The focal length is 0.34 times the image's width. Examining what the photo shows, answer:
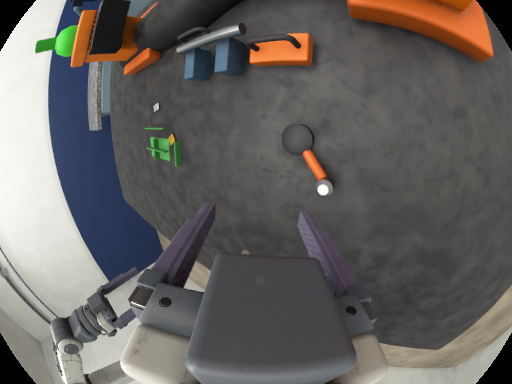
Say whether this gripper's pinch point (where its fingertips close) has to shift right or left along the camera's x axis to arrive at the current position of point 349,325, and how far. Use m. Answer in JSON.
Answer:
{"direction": "right", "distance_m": 0.031}

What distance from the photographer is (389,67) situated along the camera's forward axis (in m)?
0.155

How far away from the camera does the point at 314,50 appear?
203mm

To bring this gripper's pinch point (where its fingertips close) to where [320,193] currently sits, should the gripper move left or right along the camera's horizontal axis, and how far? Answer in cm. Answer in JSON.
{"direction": "right", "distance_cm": 9.4}

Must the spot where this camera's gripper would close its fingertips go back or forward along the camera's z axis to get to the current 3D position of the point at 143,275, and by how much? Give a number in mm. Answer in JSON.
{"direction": "back", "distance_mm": 104}

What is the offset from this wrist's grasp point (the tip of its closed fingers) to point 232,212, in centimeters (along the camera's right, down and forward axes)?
(-5.8, 2.8, 25.6)

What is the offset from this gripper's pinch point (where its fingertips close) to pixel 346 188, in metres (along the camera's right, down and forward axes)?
(0.147, -0.028, 0.095)

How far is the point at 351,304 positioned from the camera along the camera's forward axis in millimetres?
51

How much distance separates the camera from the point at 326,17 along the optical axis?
16.5 cm

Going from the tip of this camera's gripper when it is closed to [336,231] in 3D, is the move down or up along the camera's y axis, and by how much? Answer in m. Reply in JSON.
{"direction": "down", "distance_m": 0.051}

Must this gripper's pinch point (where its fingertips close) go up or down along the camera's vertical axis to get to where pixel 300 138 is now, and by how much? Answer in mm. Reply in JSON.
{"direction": "up", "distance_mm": 105}

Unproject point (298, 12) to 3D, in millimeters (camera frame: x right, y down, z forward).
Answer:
(72, -305, 180)

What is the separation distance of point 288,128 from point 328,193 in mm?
118

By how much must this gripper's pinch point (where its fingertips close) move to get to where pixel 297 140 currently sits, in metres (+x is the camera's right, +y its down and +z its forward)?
(0.063, -0.102, 0.093)

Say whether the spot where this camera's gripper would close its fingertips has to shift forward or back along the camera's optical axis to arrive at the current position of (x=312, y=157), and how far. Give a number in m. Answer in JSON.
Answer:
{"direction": "forward", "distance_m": 0.093}

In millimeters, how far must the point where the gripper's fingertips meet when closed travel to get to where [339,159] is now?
172

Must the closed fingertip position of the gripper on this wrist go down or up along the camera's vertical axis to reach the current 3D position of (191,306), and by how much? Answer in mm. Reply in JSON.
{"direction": "down", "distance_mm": 17}

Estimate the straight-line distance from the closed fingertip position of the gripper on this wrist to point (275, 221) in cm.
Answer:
20.4

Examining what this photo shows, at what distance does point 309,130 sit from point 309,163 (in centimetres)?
5.2
